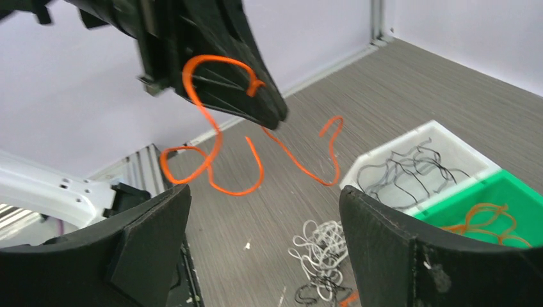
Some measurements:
**Question:** Which of the image's two halves, left or right, should you print if you want the white bin located at x=421, y=178 in the print?
**Answer:** Right

**Question:** Which way must the camera pan, left or right, for the white bin located at x=421, y=178 to arrive at the middle of the frame?
**Answer:** Right

**Question:** Does the left half of the photo contain more or less of the green bin located at x=500, y=190 than the right half?
**Answer:** Less

**Question:** If the wrist turned the camera away from the green bin located at x=500, y=190, would it be turning right or left?
**Answer:** Left

